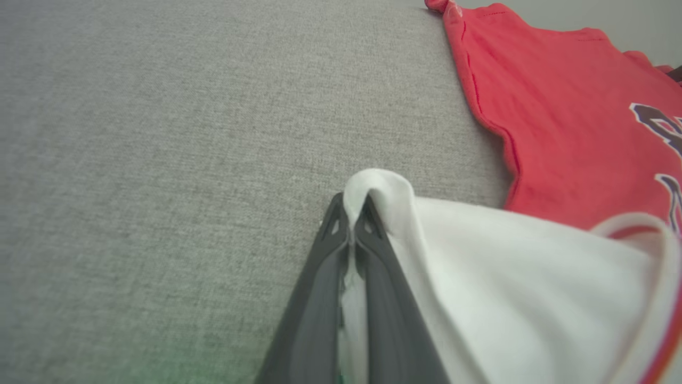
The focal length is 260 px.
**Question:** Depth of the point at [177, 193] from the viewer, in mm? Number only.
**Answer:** 96

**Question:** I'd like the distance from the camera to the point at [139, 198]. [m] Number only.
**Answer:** 0.093

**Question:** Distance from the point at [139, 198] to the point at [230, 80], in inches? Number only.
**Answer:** 2.9

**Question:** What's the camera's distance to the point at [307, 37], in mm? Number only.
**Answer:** 170

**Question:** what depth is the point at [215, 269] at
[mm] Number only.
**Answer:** 83

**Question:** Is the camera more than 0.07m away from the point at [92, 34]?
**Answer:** Yes.

